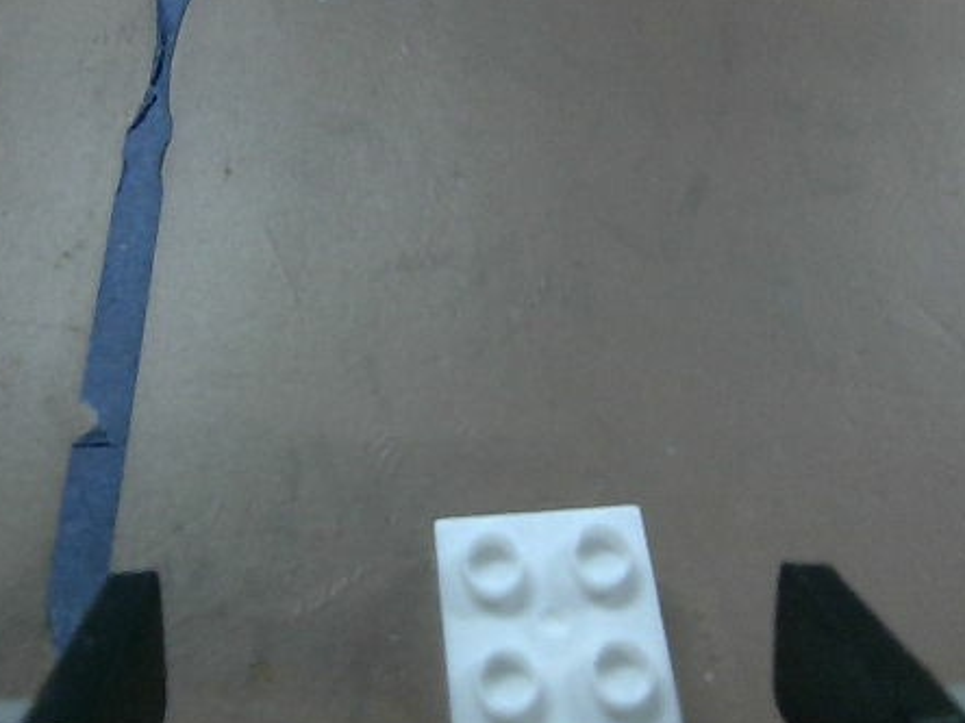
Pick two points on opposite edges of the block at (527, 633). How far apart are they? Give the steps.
Physical size ≈ 3.2 cm
Edge pixels: (444, 641), (662, 621)
Size in the image = √((662 − 444)² + (641 − 621)²) = 219 px
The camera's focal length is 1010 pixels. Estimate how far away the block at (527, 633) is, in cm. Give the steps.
Distance = focal length × physical size ÷ size in the image = 1010 × 3.2 ÷ 219 = 14.8 cm
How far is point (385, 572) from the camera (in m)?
0.17
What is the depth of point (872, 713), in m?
0.12
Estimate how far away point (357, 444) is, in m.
0.18
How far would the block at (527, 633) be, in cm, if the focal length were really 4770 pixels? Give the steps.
Distance = focal length × physical size ÷ size in the image = 4770 × 3.2 ÷ 219 = 69.7 cm
